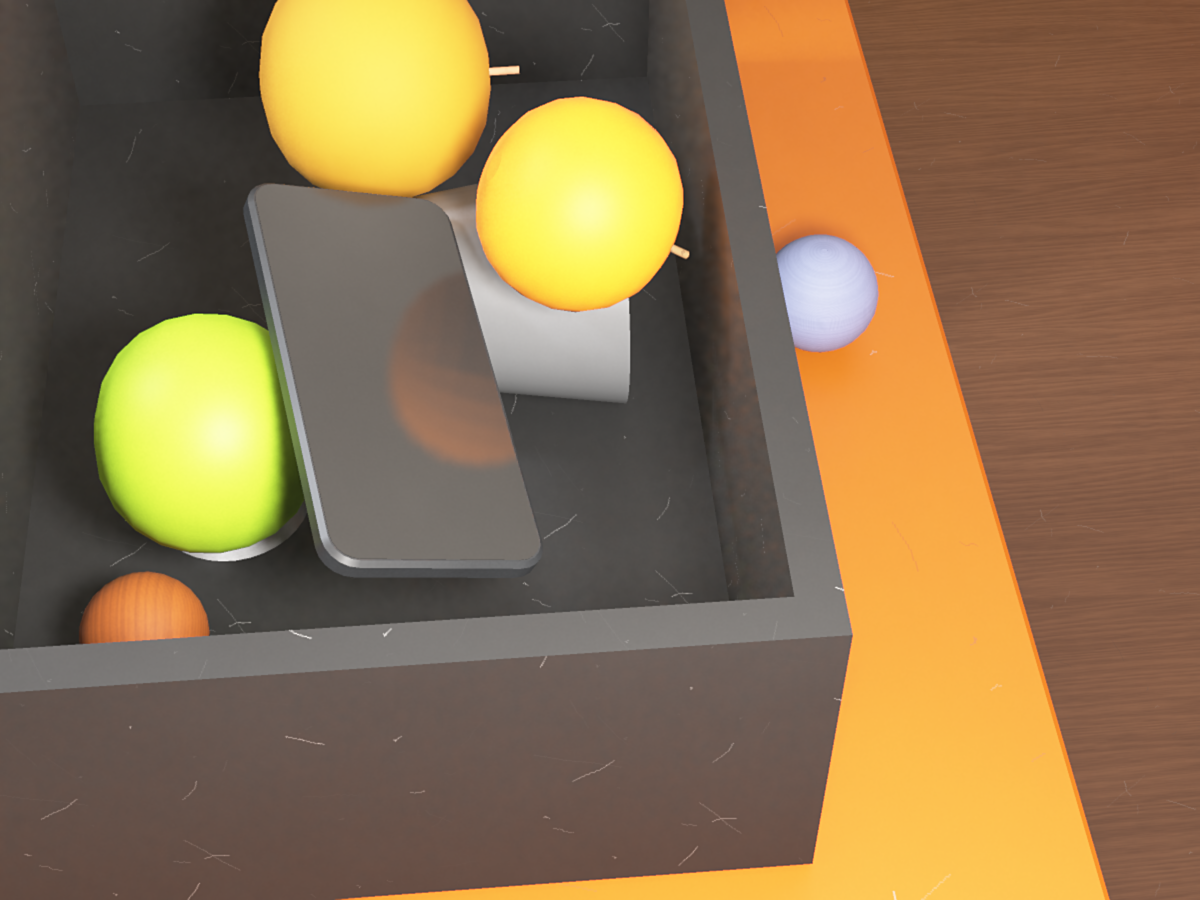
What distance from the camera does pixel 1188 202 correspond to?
1.938 m

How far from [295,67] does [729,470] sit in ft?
0.628

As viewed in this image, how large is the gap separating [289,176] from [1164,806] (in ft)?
3.189

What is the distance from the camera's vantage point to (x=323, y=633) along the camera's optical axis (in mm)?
515

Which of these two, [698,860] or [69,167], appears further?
[69,167]

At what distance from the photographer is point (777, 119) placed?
32.66 inches

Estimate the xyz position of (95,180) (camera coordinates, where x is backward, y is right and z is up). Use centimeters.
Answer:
(-79.7, -20.0, 10.7)

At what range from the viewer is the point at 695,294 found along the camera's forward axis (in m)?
0.709

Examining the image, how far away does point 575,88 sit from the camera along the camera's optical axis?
0.834 metres

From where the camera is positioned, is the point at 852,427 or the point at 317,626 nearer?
the point at 317,626

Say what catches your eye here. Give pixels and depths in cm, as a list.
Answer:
- ball (826, 291): 71.3 cm

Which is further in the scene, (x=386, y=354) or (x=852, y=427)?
(x=852, y=427)

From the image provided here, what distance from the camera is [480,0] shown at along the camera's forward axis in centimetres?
80.3

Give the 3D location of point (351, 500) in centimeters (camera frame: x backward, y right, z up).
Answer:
(-57.6, -7.1, -1.4)

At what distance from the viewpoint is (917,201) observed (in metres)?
1.936

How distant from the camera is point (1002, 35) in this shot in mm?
2101

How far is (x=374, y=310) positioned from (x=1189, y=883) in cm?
104.5

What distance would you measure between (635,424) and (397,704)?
0.218m
